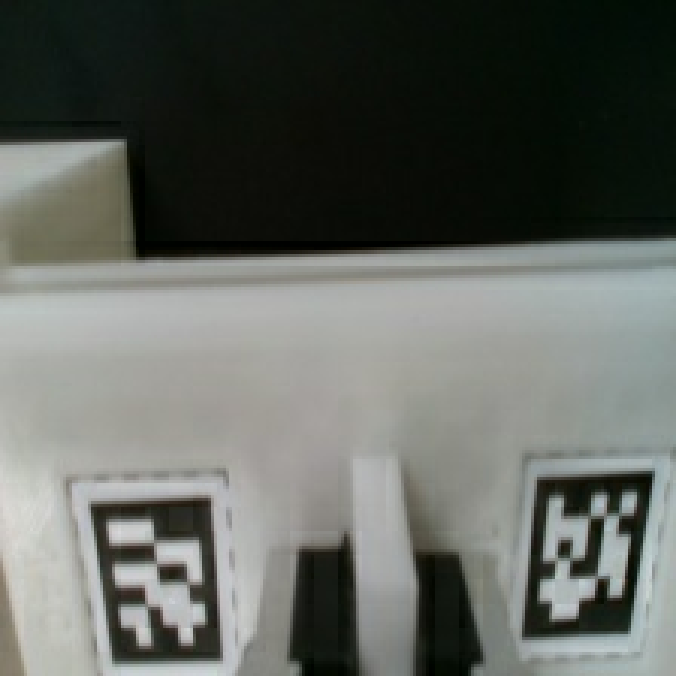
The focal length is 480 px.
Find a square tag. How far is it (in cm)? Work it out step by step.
Location: (158, 559)
Edges: (86, 579), (234, 573)
Apparent size = sqrt((234 - 86)^2 + (579 - 573)^2) = 148 px
Actual size: about 2.4 cm
Depth = focal length * actual size / apparent size = 480 * 2.4 / 148 = 7.8 cm
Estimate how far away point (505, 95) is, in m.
0.12
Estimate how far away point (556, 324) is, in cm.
6.9
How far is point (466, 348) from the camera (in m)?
0.07
